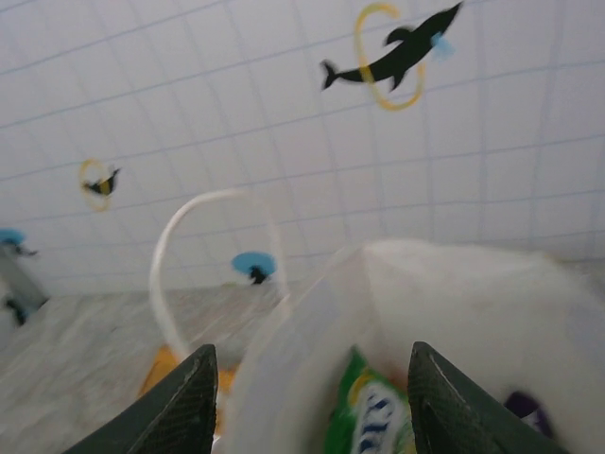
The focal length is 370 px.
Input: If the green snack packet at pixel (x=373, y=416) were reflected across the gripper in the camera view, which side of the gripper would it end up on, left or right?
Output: Left
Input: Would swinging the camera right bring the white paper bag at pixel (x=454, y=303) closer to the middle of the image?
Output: Yes
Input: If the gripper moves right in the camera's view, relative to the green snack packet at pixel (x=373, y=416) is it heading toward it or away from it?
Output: Toward it
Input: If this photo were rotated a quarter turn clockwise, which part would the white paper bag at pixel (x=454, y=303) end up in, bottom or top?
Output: Bottom
